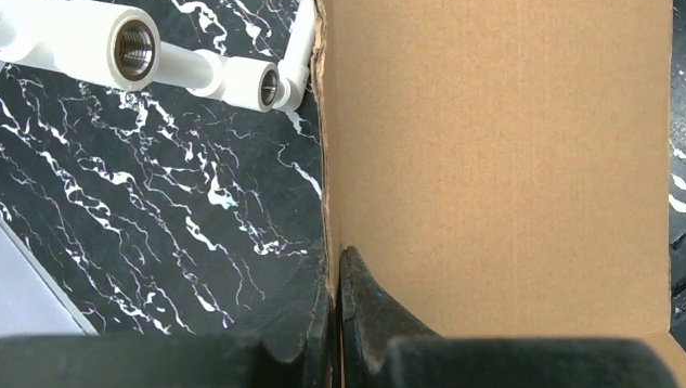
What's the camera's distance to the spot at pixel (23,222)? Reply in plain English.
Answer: The spot at pixel (23,222) sits about 62.4cm away.
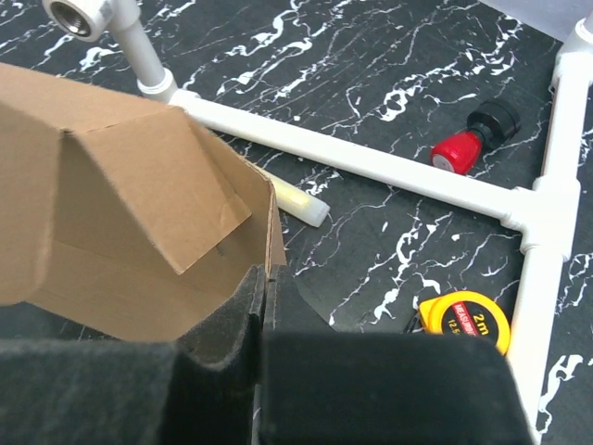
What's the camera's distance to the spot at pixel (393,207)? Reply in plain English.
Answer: The spot at pixel (393,207) sits about 35.7cm away.
